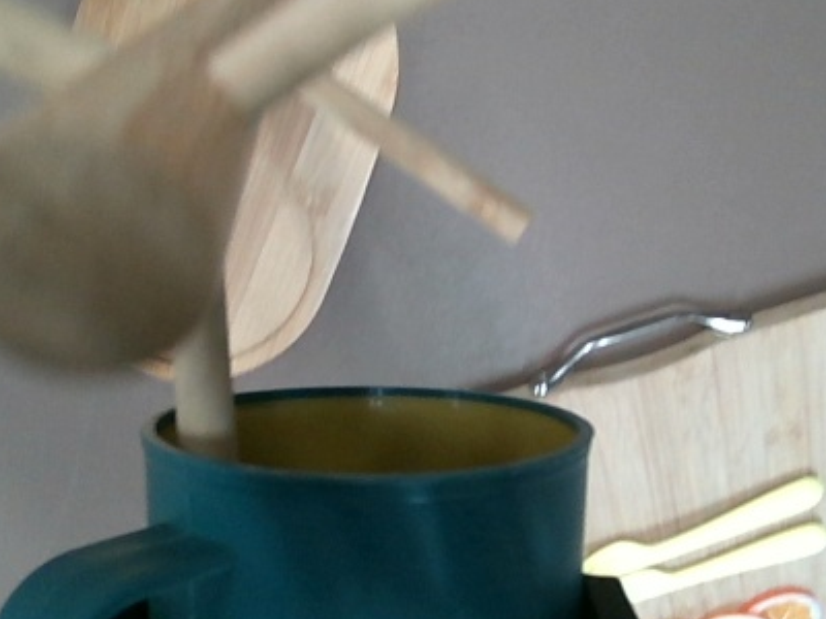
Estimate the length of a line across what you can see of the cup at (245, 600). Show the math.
Physical span ≈ 8.5 cm
Opposite edges: (9, 600), (579, 600)
Span in the image = 579 - 9 = 570 px
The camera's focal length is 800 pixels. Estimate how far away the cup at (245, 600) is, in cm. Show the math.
Depth = focal length × physical span / span in the image = 800 × 8.5 / 570 = 11.9 cm
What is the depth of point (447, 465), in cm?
17.4
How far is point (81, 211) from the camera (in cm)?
6.6
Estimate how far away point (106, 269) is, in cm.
6.9
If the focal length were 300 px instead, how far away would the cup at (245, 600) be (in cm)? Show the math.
Depth = focal length × physical span / span in the image = 300 × 8.5 / 570 = 4.5 cm
